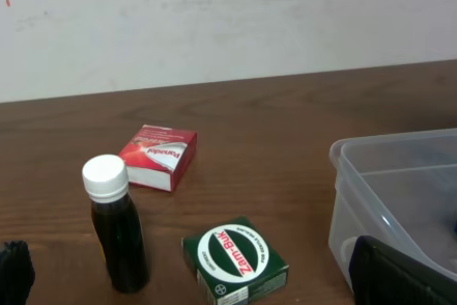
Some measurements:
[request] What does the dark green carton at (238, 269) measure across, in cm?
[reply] 6.1 cm
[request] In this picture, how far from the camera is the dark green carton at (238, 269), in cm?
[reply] 25.0 cm
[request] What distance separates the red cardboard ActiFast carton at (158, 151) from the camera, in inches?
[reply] 14.8 in
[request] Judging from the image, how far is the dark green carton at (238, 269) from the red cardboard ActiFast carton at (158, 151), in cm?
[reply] 16.6 cm
